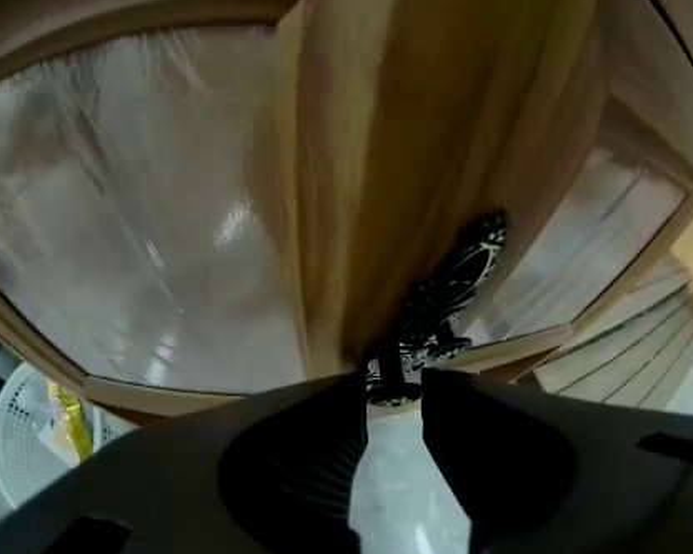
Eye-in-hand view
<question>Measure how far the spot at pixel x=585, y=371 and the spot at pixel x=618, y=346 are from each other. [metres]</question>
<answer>About 0.246 metres</answer>
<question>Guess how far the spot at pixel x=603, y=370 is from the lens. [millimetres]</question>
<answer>About 502 millimetres</answer>
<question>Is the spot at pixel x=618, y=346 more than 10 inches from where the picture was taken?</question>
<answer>Yes</answer>
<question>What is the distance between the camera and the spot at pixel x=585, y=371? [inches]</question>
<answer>About 19.8 inches</answer>
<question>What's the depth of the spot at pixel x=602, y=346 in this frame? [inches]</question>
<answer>About 21.7 inches</answer>
